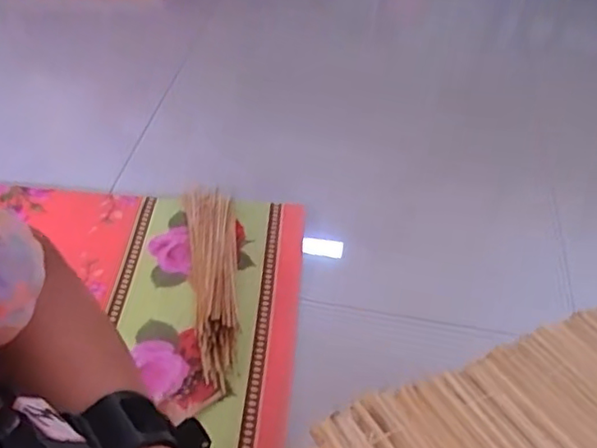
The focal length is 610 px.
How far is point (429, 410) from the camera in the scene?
0.370 meters

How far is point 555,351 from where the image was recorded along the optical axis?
0.482 m

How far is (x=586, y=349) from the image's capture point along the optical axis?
1.642 ft

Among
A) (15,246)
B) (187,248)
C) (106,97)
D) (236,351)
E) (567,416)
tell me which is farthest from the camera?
(106,97)

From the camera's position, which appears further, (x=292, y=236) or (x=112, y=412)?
(x=292, y=236)

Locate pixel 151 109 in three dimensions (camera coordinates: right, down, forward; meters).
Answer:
(-0.468, -0.363, 1.956)

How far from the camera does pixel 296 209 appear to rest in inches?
42.59

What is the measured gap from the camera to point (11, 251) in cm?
28.9

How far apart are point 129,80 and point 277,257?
1.130 meters

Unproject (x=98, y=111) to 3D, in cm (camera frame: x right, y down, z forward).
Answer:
(-64.2, -36.2, 197.7)

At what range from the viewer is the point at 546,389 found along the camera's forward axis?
0.434 m

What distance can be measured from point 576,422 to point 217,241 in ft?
2.163

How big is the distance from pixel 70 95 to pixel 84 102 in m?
0.046

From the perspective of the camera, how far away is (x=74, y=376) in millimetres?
312

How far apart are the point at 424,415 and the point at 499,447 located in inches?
2.11

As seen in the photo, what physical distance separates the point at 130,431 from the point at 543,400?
0.282 m

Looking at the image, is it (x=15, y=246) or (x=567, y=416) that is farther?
(x=567, y=416)

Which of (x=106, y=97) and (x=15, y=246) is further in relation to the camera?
(x=106, y=97)

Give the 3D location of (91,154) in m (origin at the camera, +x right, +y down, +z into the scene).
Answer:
(-0.691, -0.230, 2.053)

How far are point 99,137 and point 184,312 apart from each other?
49.72 inches

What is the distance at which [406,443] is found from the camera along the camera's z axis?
0.340 m

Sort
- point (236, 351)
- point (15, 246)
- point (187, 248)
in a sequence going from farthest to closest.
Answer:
point (187, 248) > point (236, 351) > point (15, 246)

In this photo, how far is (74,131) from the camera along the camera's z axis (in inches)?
79.29
